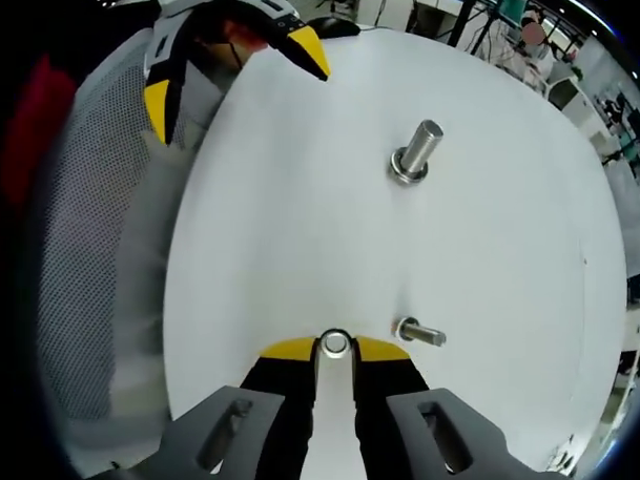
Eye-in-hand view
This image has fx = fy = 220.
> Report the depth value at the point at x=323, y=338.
The z-distance from the camera to the point at x=323, y=338 is 12.4 cm.
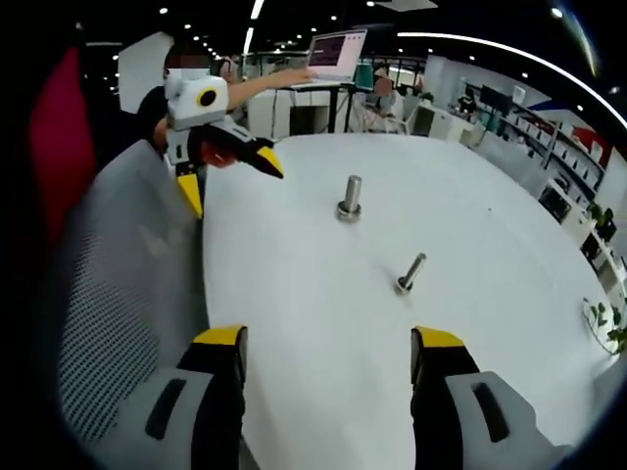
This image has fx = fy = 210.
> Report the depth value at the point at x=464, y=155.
The z-distance from the camera to the point at x=464, y=155 is 68.1 cm.
